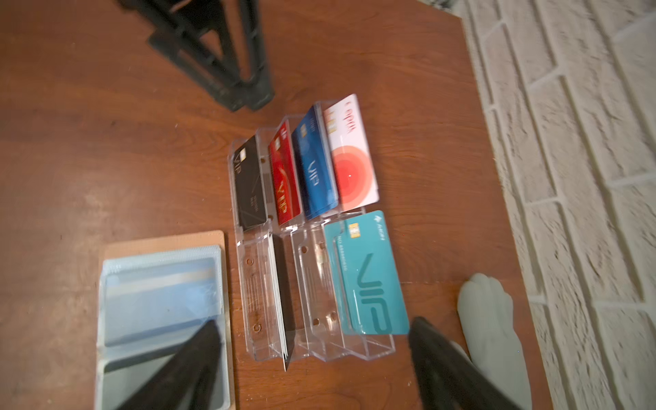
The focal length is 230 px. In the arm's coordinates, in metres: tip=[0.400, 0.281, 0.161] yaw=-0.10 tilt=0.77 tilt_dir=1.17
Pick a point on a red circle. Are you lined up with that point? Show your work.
Red circle: at (351, 156)
Going straight down, the gripper lands at: (270, 290)
Offset right in the picture ≈ 0.056 m
Offset up in the picture ≈ 0.110 m
Picture right, in the arm's axes = (cos(yaw), sin(yaw)) = (cos(-0.10), sin(-0.10)) = (0.995, -0.100)
Picture up, in the arm's axes = (-sin(yaw), cos(yaw)) = (0.100, 0.995)
Move = offset right * picture right + offset up * picture up = 0.056 * (0.995, -0.100) + 0.110 * (0.100, 0.995) = (0.067, 0.104) m
New position = tip + move = (0.400, 0.281) + (0.067, 0.104) = (0.467, 0.385) m
Distance to move = sqrt(0.067^2 + 0.104^2) = 0.124 m
Lined up (within 0.02 m)? 0.124 >= 0.02, so no
